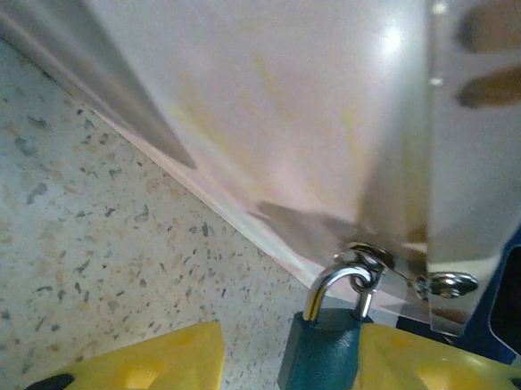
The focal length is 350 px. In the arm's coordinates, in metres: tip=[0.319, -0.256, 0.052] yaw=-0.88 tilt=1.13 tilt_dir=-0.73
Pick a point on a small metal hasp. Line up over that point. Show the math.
Small metal hasp: pixel (380, 255)
Going straight down, the gripper lands at: (290, 340)
Gap right in the picture ≈ 0.019 m
Gap up in the picture ≈ 0.020 m
Picture right, in the arm's axes = (cos(yaw), sin(yaw)) = (cos(-0.88), sin(-0.88)) = (0.637, -0.771)
Picture up, in the arm's axes = (-sin(yaw), cos(yaw)) = (0.771, 0.637)
Move = gap right * picture right + gap up * picture up = 0.019 * (0.637, -0.771) + 0.020 * (0.771, 0.637) = (0.028, -0.002) m
New position = tip + move = (0.319, -0.256) + (0.028, -0.002) = (0.347, -0.258) m
Length of the move = sqrt(0.028^2 + (-0.002)^2) = 0.028 m
Lined up already (within 0.02 m)? 0.028 >= 0.02, so no
